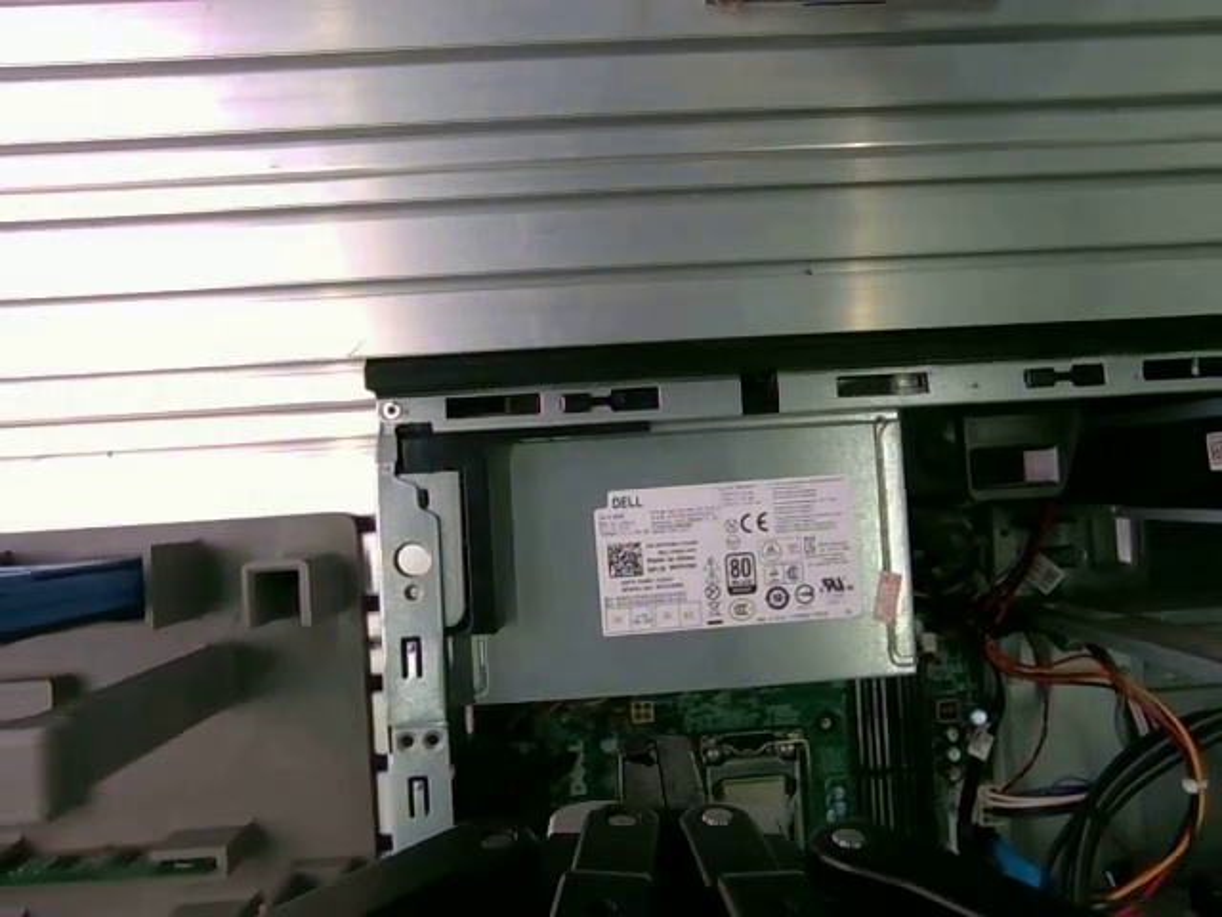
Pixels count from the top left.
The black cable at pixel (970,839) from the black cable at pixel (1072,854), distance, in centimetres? Roughly 4.7 cm
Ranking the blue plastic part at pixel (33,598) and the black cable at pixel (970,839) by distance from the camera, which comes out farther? The black cable
